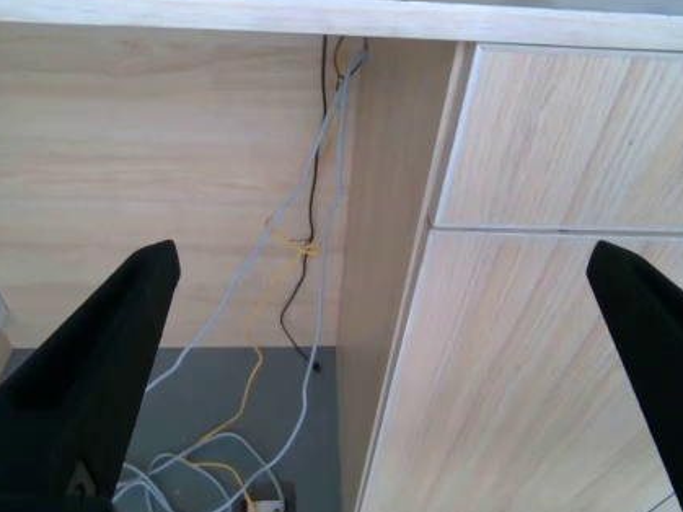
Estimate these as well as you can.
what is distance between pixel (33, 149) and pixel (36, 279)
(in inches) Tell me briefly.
About 13 inches, straight-line.

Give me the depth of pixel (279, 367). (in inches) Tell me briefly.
About 47 inches from the camera.

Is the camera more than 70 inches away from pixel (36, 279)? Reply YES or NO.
NO

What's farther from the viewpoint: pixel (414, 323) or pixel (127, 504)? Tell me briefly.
Pixel (127, 504) is deeper.

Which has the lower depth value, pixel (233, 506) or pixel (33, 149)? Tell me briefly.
Pixel (33, 149) is closest.

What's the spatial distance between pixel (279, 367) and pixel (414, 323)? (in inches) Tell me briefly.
Looks like 31 inches.

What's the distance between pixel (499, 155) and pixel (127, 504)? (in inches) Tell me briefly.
Estimated: 40 inches.

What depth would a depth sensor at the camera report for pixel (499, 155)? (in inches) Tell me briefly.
Close to 13 inches.

